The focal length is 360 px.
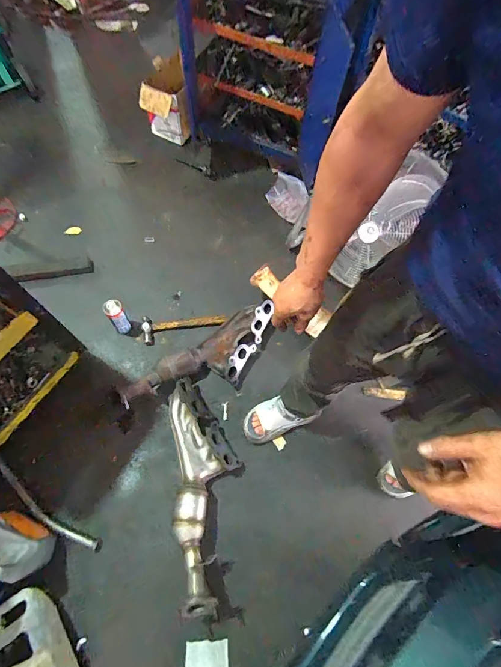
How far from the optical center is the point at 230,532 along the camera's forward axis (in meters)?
1.235

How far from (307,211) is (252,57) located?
68.3 centimetres

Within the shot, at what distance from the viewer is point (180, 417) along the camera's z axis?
1.240 meters

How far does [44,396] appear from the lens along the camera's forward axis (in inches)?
47.92

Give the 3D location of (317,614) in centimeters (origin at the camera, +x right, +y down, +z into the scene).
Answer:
(20.9, 88.2, 110.5)

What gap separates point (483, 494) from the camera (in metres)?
0.356

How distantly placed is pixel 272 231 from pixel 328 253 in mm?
1282

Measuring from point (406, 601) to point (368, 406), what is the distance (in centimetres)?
79.6

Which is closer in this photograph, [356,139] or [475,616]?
[356,139]

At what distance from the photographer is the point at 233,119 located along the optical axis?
1692 mm

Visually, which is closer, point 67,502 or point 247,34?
point 67,502

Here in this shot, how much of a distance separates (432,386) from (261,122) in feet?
5.200

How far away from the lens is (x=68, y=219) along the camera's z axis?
63.54 inches

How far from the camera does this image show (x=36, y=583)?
1020 millimetres

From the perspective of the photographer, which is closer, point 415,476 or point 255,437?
point 415,476

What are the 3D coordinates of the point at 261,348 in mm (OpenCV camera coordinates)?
(44, 60, 1371)

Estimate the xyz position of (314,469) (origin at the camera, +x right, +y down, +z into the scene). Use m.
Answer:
(0.241, 0.512, 1.334)

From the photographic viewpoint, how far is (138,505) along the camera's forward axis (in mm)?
1209

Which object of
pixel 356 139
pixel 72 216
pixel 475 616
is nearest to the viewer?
pixel 356 139

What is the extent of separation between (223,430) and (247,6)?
4.990 feet

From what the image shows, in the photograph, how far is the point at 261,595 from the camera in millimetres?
1136

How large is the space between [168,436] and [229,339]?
41.8 centimetres

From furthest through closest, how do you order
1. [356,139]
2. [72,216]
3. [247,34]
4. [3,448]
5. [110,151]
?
1. [110,151]
2. [72,216]
3. [247,34]
4. [3,448]
5. [356,139]
